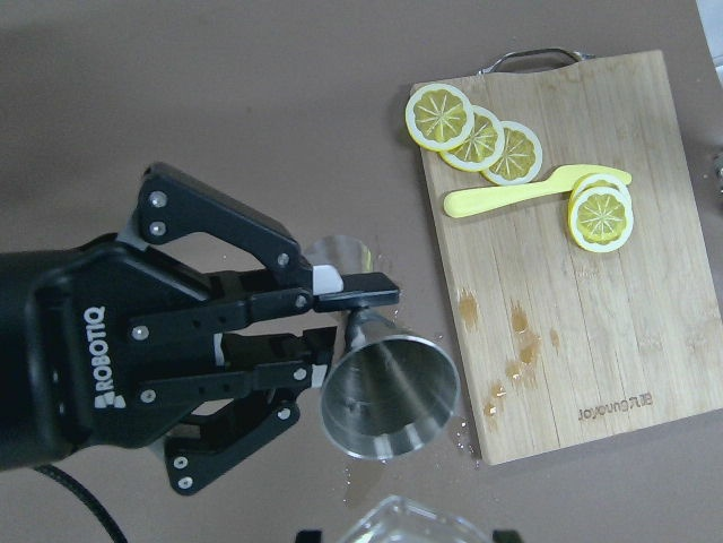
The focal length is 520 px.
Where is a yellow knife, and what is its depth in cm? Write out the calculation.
Pixel: (532, 192)
Opposite edges: (443, 205), (620, 170)
Size in the image = √((620 - 443)² + (205 - 170)²) = 180 px
Real size ≈ 16.3 cm
Distance from the camera = focal length · real size / size in the image = 520 · 16.3 / 180 = 47.1 cm
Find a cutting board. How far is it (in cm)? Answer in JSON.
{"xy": [610, 341], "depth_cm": 45.2}
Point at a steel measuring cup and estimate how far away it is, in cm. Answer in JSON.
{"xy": [390, 389], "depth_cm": 19.5}
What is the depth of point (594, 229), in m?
0.448
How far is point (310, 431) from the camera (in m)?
0.433
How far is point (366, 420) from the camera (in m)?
0.187
